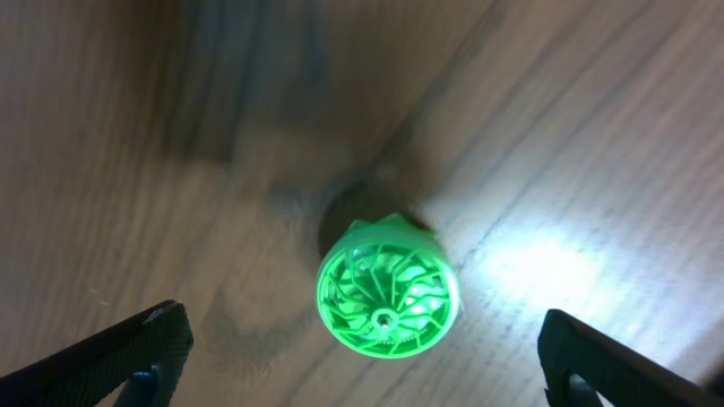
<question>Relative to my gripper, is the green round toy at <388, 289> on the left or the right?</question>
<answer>Right.</answer>
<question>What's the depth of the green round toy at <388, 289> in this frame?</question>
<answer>5 in.</answer>
